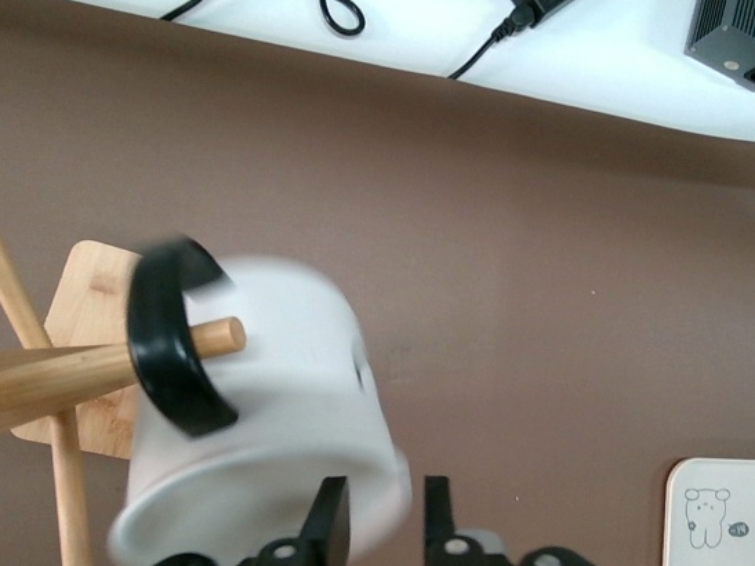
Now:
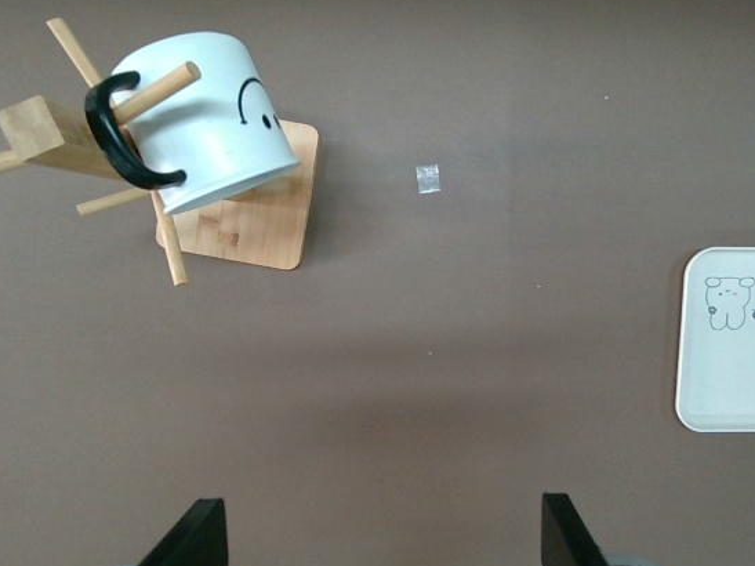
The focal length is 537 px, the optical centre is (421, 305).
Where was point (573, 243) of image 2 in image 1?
[556, 448]
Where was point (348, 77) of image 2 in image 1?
[317, 237]
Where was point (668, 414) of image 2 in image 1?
out of view
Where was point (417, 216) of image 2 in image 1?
[384, 409]
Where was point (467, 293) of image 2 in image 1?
hidden
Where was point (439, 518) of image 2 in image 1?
out of view
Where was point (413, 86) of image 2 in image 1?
[393, 256]
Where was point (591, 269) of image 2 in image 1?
[574, 479]
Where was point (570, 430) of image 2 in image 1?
out of view
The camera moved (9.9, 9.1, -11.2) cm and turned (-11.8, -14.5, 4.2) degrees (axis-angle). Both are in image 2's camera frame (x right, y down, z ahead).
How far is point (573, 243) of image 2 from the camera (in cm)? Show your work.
Match in image 1: (556, 448)
Lens distortion: small
Corrected for the turn = (556, 448) rotated by (11.8, 14.5, -4.2) degrees = (714, 326)
Disparity in x = 714 − 573 = 141 px
Pixels from centre = 714 − 421 = 293 px
Depth = (focal length × move right − pixels from centre × move ahead) ÷ disparity = (537 × 9.9 − 293 × (-11.2)) ÷ 141 = (5316.3 − (-3281.6)) ÷ 141 = 8597.9 ÷ 141 = 61.0 cm
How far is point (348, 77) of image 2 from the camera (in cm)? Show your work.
Match in image 1: (317, 237)
Lens distortion: small
Corrected for the turn = (317, 237) rotated by (11.8, 14.5, -4.2) degrees = (444, 125)
Disparity in x = 444 − 348 = 96 px
Pixels from centre = 444 − 421 = 23 px
Depth = (focal length × move right − pixels from centre × move ahead) ÷ disparity = (537 × 9.9 − 23 × (-11.2)) ÷ 96 = (5316.3 − (-257.6)) ÷ 96 = 5573.9 ÷ 96 = 58.1 cm
